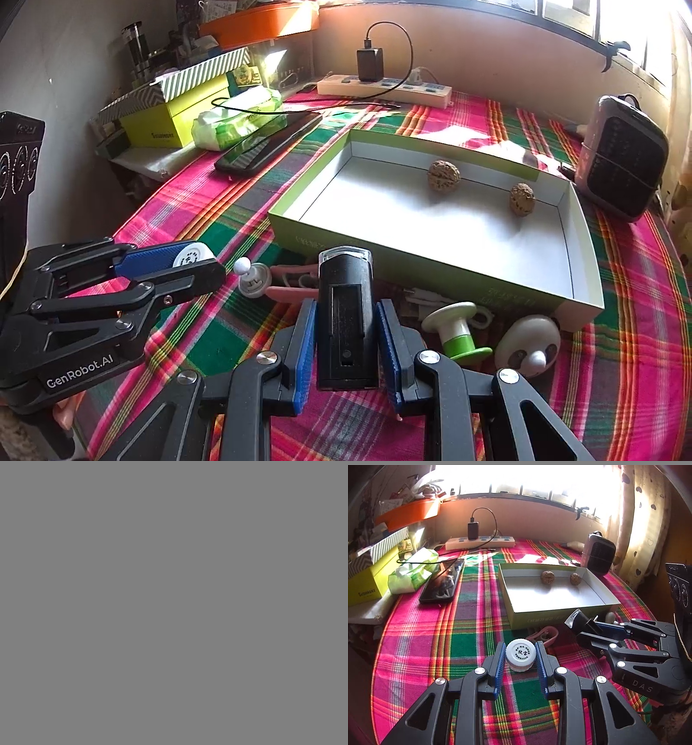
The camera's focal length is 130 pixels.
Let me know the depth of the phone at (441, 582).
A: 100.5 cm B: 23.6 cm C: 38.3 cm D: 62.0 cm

B

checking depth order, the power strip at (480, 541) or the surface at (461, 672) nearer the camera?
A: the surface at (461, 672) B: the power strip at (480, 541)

A

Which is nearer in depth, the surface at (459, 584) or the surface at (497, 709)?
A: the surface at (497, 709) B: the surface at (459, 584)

A

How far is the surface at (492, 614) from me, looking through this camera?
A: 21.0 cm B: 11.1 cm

A

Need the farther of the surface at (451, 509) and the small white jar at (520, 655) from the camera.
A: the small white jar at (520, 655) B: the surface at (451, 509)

B

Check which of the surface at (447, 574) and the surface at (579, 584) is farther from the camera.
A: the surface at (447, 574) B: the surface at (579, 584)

B

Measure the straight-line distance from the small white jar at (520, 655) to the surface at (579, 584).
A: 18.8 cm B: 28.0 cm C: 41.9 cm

B

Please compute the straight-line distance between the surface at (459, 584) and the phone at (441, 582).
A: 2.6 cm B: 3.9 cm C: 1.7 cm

B

